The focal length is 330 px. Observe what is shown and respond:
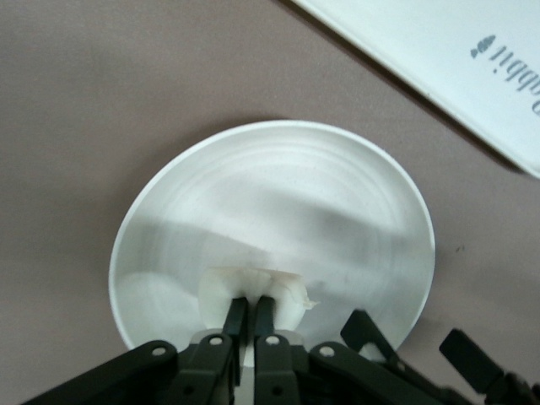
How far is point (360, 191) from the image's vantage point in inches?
7.96

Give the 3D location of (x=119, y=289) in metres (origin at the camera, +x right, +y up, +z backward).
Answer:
(-0.085, -0.046, -0.180)

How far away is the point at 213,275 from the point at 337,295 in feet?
0.342

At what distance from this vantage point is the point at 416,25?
0.591 feet

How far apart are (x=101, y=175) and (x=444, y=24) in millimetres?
211

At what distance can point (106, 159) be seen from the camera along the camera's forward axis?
0.595 ft

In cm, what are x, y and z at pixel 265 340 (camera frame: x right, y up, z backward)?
(-0.3, -4.9, -12.0)

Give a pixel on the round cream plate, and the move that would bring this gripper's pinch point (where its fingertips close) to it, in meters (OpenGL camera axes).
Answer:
(278, 194), offset (0.014, 0.069, -0.035)

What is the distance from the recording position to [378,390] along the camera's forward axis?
0.094 m

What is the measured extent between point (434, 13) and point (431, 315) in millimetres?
211

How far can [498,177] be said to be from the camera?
0.225 m

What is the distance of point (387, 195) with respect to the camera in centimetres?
19.9

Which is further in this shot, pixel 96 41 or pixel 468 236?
pixel 468 236

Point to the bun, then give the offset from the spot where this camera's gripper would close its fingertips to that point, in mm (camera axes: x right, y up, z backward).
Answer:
(288, 295), offset (18, 20, 9)

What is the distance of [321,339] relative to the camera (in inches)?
9.29

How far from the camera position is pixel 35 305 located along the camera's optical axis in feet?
0.663

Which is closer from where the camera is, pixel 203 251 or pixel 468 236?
pixel 203 251

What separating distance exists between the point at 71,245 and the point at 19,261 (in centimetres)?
3.1
